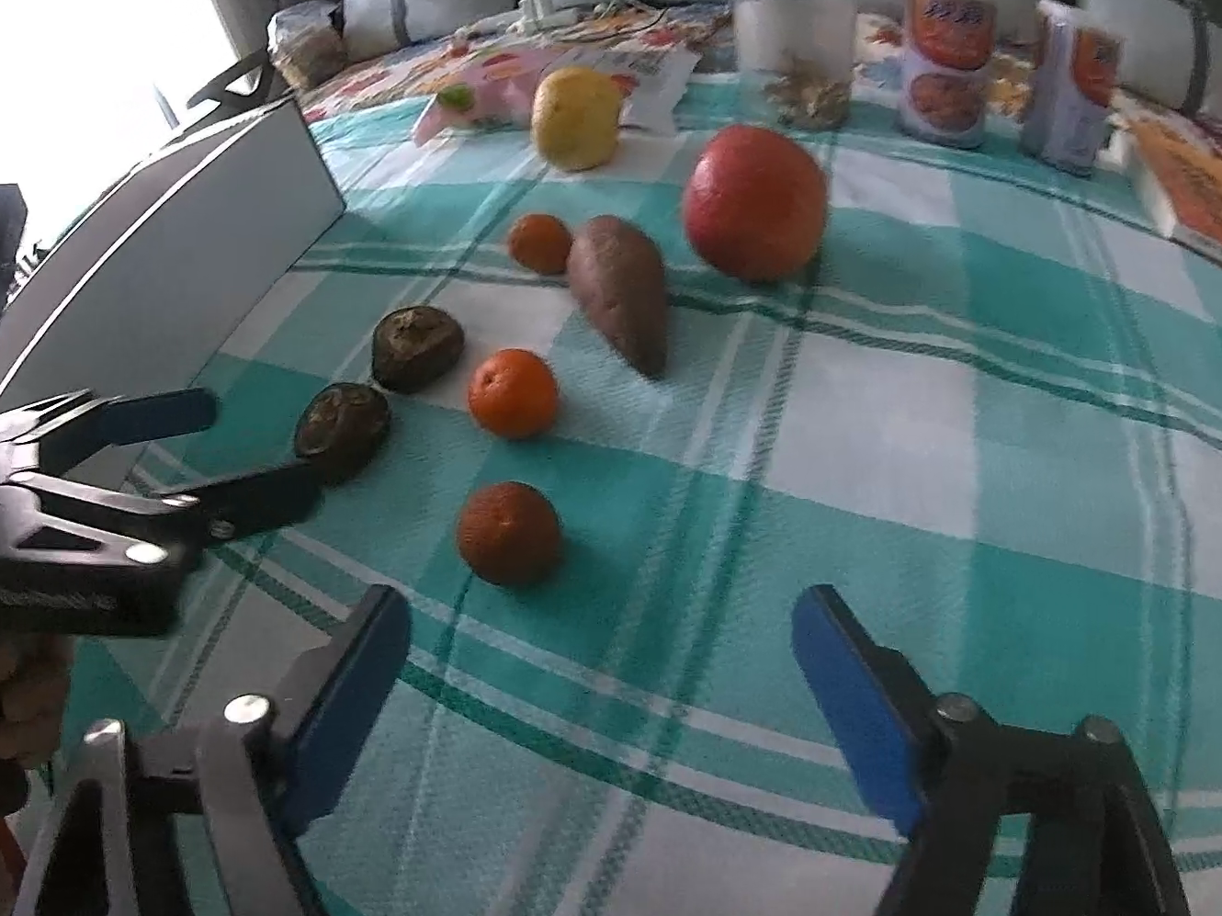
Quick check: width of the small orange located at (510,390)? Roughly 3.2 cm.
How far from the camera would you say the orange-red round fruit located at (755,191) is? Roughly 19.0 cm.
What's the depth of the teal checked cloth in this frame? Roughly 15.9 cm.
